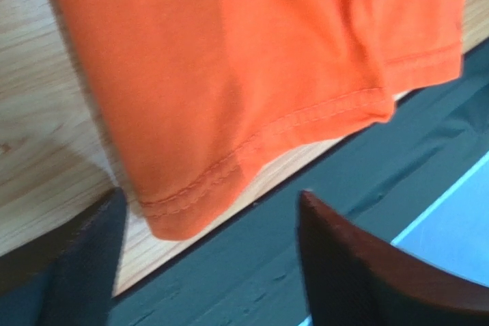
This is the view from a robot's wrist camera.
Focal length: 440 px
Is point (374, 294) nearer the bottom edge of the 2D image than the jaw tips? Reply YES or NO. YES
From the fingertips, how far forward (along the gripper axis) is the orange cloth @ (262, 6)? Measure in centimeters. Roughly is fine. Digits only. 5
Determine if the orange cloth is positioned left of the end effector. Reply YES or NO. NO
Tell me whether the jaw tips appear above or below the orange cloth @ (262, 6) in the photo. below
